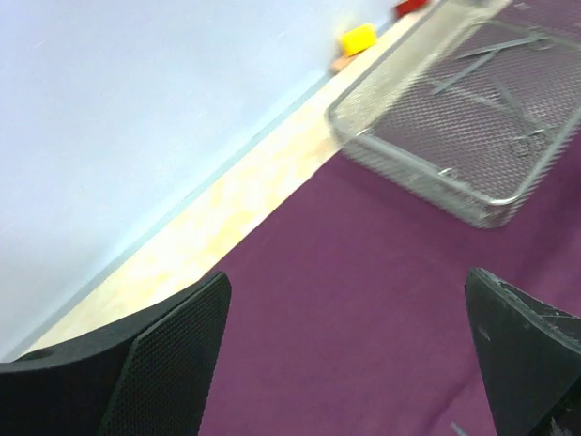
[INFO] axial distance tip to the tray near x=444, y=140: 13 inches
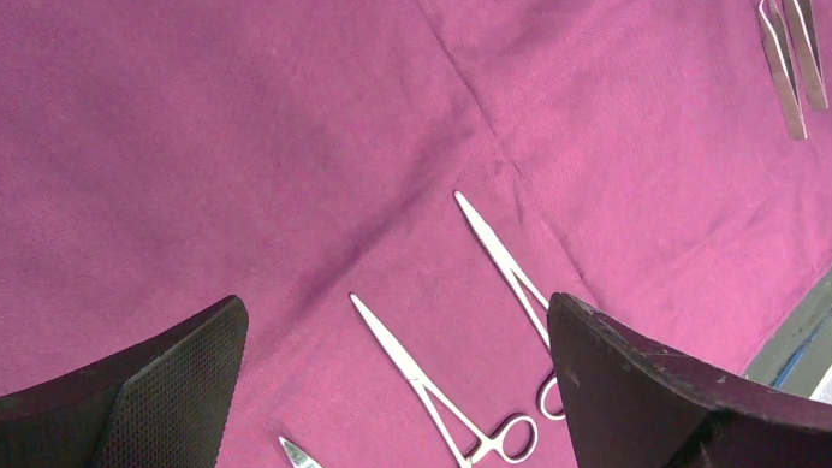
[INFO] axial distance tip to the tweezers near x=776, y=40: 9 inches
